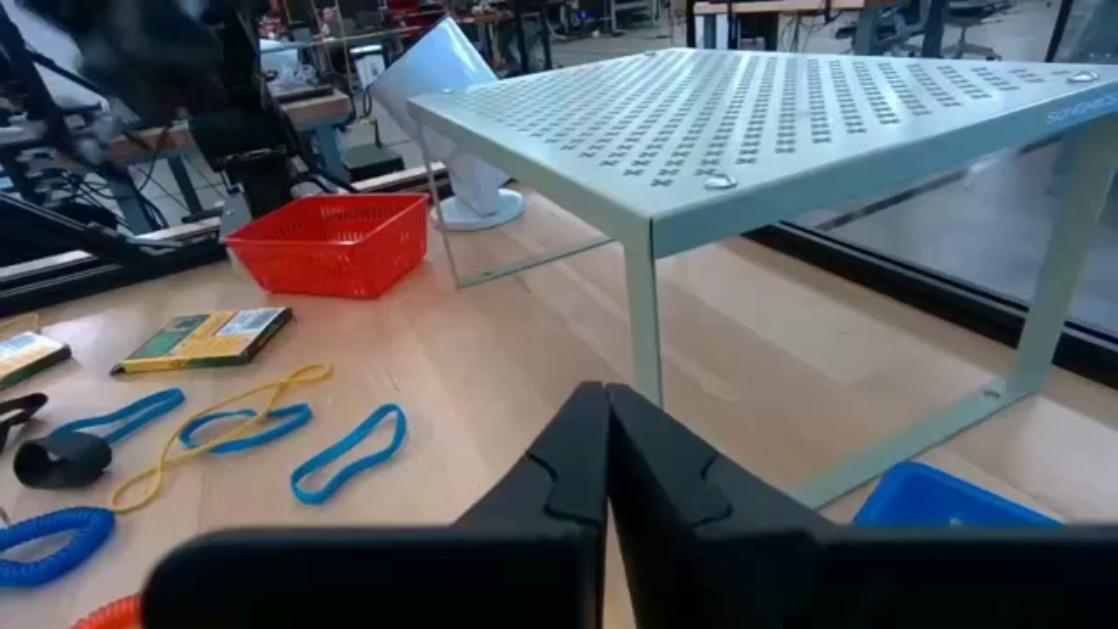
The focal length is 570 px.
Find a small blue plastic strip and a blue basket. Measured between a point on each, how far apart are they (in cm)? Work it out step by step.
Small blue plastic strip: at (308, 497), depth ≈ 27.7 cm
Blue basket: at (917, 498), depth ≈ 17.8 cm
Gap across the image ≈ 23.8 cm
Depth gap = 27.7 − 17.8 = 9.9 cm
Distance = √(gap across the image² + depth gap²) = √(23.8² + 9.9²) = 25.8 cm
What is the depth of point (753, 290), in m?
0.407
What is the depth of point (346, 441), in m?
0.311
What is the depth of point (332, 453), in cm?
30.5
